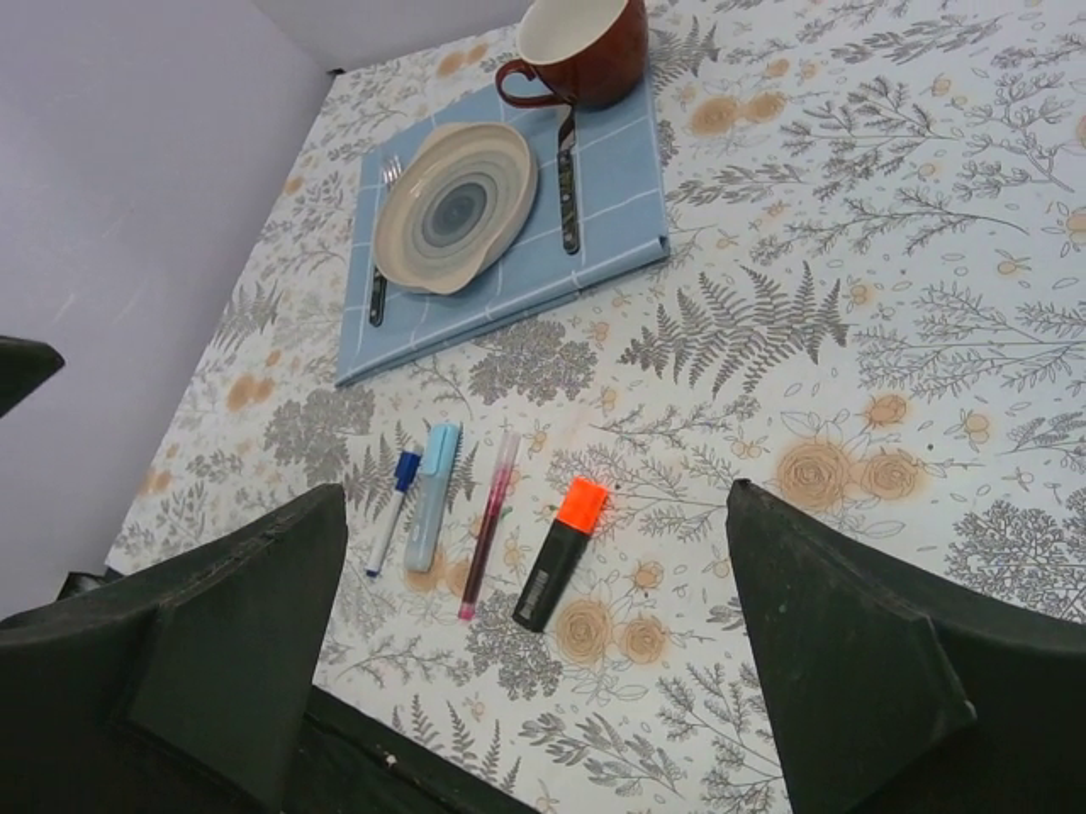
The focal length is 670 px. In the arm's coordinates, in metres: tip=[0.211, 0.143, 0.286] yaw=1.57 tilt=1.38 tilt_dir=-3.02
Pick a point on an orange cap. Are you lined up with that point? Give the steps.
Orange cap: at (582, 504)
Where the gripper would land if lowered vertically: (802, 648)
Offset right in the picture ≈ -0.123 m
Offset up in the picture ≈ 0.098 m
Picture right, in the arm's axes = (cos(yaw), sin(yaw)) = (cos(1.57), sin(1.57)) = (0.001, 1.000)
Picture up, in the arm's axes = (-sin(yaw), cos(yaw)) = (-1.000, 0.001)
Move = offset right × picture right + offset up × picture up = -0.123 × (0.001, 1.000) + 0.098 × (-1.000, 0.001) = (-0.098, -0.123) m
New position = tip + move = (0.211, 0.143) + (-0.098, -0.123) = (0.113, 0.020) m
Length of the move = √((-0.098)² + (-0.123)²) = 0.157 m
Lined up (within 0.02 m)? 0.157 ≥ 0.02, so no
